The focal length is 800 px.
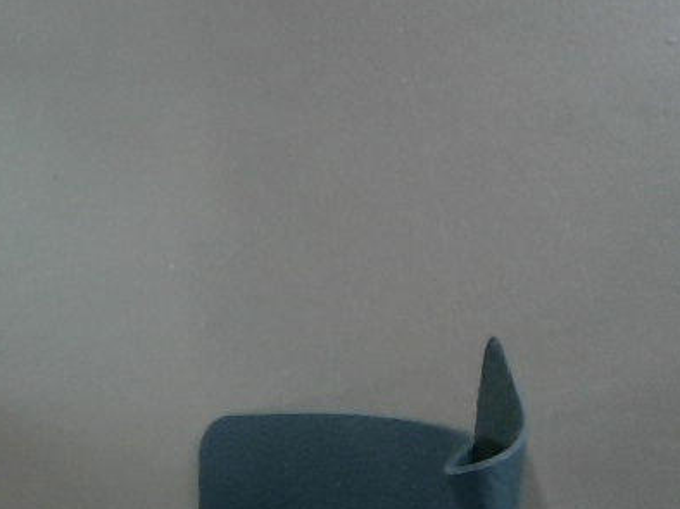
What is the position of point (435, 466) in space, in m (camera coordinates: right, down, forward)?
(0.026, 0.057, 0.217)

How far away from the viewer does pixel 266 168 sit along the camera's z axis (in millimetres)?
250

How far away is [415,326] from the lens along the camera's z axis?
225 millimetres

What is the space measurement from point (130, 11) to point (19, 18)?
48 millimetres

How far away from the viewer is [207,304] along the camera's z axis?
253 mm

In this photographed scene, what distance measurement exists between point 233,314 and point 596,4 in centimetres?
14.0

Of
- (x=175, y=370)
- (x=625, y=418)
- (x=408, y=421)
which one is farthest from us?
(x=175, y=370)

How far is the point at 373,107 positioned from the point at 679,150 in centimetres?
8.8

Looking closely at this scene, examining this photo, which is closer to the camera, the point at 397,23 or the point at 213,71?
the point at 397,23

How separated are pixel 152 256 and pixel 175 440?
0.058 meters

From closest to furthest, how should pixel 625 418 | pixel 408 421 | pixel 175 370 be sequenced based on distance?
pixel 625 418 → pixel 408 421 → pixel 175 370

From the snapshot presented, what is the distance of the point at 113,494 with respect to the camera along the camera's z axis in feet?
0.851

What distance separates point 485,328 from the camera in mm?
216

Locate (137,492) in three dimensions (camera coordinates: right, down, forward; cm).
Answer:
(-6.1, 7.2, 25.6)

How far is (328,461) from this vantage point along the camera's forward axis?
23.0 centimetres

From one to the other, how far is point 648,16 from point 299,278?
124 millimetres

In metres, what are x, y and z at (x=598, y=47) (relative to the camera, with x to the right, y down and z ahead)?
(0.071, -0.057, 0.211)

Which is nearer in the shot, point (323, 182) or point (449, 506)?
point (449, 506)

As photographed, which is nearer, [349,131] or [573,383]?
[573,383]

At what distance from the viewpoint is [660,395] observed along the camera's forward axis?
196mm

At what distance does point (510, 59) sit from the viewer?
221mm

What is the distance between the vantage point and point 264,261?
246mm

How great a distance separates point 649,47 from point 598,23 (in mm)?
16
